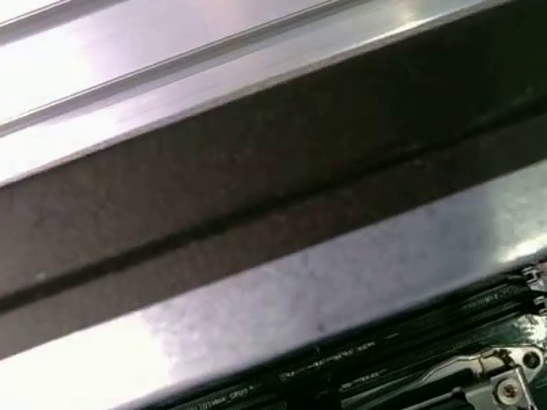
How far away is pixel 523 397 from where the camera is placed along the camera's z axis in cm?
17.5

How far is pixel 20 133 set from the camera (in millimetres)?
215

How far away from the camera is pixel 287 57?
0.214 m

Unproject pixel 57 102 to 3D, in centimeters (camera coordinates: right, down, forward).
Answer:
(-8.6, -4.1, 21.5)

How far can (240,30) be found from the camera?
21.7 cm

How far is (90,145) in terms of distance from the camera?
0.702 feet

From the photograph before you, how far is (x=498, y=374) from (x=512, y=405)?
11 mm

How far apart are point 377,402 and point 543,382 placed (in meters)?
0.058

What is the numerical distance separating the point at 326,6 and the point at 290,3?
0.049ft

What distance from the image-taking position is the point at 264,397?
0.182 metres

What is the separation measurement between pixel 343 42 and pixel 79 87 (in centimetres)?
10.7

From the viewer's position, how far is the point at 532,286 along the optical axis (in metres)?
0.174

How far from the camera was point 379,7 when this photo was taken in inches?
8.47

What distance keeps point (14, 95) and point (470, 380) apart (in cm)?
20.3

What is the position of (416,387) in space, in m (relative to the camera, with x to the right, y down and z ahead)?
(0.048, 0.061, 0.178)

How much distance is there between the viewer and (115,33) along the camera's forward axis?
219 millimetres

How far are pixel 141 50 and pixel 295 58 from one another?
2.45 inches

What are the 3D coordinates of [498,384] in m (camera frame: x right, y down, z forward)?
(0.074, 0.059, 0.174)
